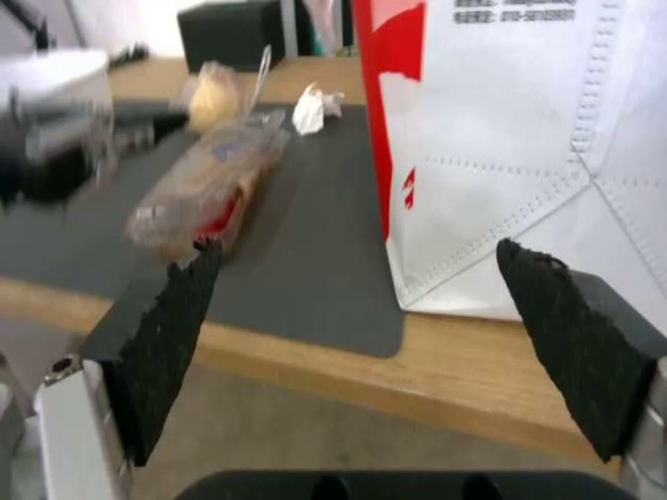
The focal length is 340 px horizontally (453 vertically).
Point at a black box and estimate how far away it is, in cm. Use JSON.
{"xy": [228, 33], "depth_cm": 73.1}
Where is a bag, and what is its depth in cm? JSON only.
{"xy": [517, 112], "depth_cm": 19.5}
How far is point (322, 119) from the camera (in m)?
0.491
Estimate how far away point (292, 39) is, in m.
0.913
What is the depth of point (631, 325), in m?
0.077
